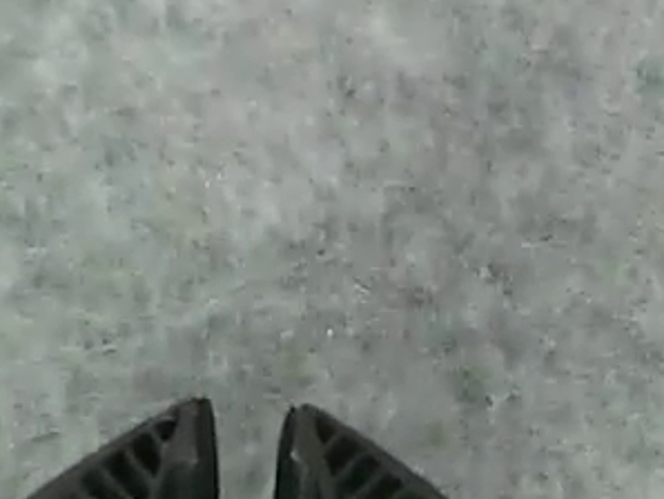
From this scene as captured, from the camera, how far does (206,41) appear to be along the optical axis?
164 millimetres

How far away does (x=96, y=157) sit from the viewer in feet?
0.509

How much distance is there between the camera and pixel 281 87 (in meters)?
0.166

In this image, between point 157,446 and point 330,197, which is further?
point 330,197

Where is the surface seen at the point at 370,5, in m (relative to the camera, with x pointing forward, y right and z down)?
(0.173, 0.007, -0.041)

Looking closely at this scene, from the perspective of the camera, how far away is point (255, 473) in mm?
151

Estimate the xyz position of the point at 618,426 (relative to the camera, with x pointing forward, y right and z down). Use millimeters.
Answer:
(167, 46, 29)

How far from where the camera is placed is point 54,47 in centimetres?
15.7

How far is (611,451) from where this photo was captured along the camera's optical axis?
0.165 m

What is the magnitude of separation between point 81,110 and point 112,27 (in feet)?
0.049

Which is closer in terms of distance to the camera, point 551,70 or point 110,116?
point 110,116

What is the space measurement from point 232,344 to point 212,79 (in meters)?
0.043

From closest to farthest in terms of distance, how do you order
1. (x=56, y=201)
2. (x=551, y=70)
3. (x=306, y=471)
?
(x=306, y=471), (x=56, y=201), (x=551, y=70)

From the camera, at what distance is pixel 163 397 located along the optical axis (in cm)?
14.9

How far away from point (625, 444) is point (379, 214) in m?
0.054

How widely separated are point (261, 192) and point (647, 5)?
0.263ft

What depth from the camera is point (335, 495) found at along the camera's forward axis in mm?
112

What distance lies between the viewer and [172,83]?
0.528 ft

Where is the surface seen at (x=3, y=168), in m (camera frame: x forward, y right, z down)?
(0.151, -0.050, -0.012)

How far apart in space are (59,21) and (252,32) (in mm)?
31

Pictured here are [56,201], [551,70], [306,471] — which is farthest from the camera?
[551,70]

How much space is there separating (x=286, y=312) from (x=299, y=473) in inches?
1.77

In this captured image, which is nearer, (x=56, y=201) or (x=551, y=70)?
(x=56, y=201)
